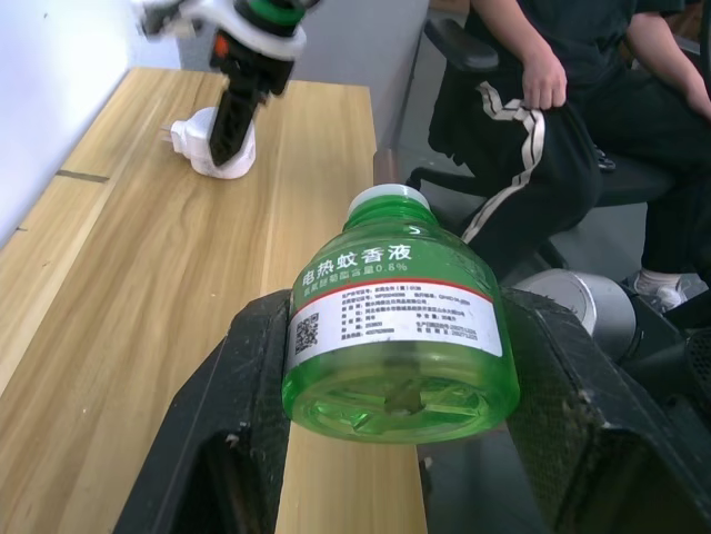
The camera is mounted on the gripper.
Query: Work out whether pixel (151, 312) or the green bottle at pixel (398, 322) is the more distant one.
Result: Pixel (151, 312)
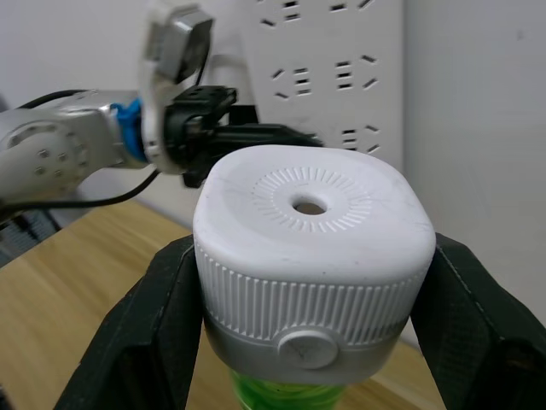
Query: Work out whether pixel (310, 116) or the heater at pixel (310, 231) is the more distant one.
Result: Pixel (310, 116)
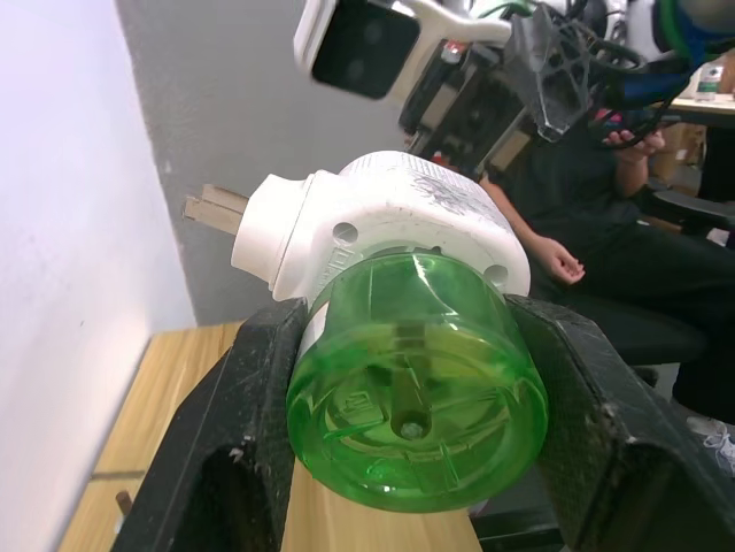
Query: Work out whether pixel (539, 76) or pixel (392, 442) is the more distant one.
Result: Pixel (539, 76)
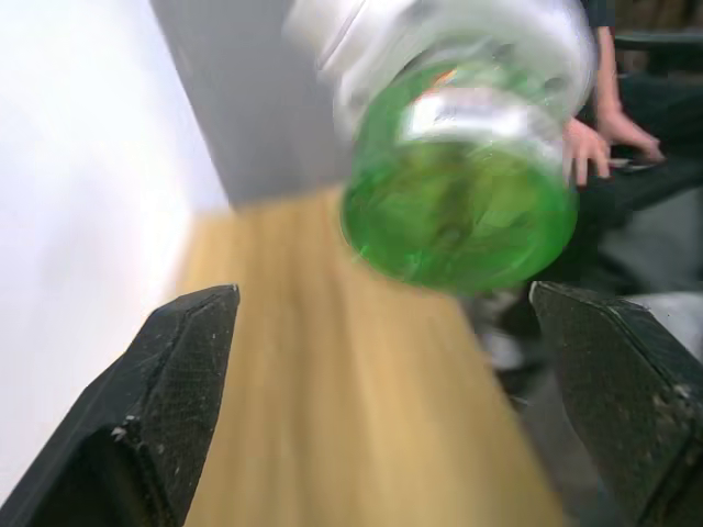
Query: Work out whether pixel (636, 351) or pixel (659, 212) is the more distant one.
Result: Pixel (659, 212)
